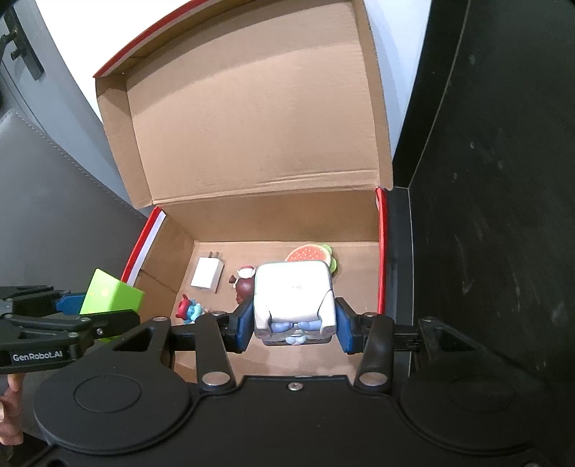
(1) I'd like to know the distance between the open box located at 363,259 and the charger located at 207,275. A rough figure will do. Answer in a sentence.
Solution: The open box located at 363,259 and the charger located at 207,275 sit about 9 in from each other.
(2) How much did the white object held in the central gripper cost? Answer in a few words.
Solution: Can't tell from the photo.
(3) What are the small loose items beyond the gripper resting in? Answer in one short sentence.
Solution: They are resting inside an open cardboard box.
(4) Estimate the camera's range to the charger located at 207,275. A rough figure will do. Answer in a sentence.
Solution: From the viewpoint of this photo, the charger located at 207,275 is 15 in away.
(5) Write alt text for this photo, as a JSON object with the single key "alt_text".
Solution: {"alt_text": "A black gripper holds a white object over an open cardboard box with a few small items inside, while another gripper at the left holds a bright green block."}
